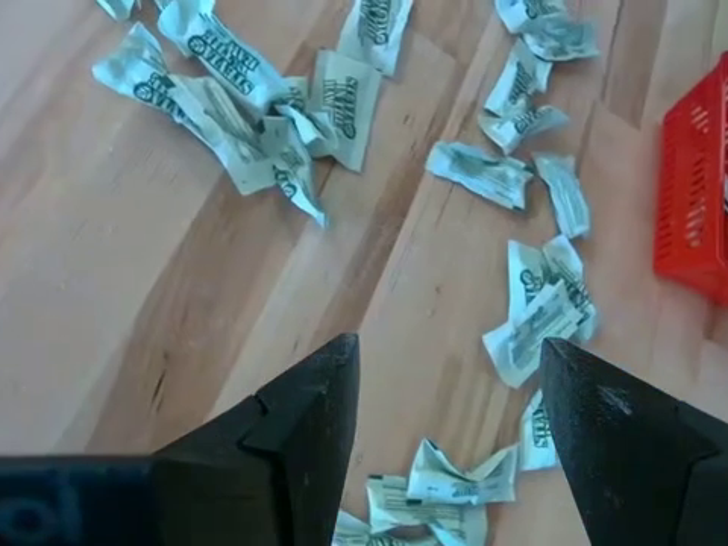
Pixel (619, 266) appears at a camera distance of 11.6 in.
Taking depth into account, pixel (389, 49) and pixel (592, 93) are 5.9 in apart.
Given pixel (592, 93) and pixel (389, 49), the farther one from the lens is pixel (592, 93).
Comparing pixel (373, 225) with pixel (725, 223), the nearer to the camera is pixel (373, 225).
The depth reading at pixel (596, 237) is 11.6 in.
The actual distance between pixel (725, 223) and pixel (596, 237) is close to 4.9 in.
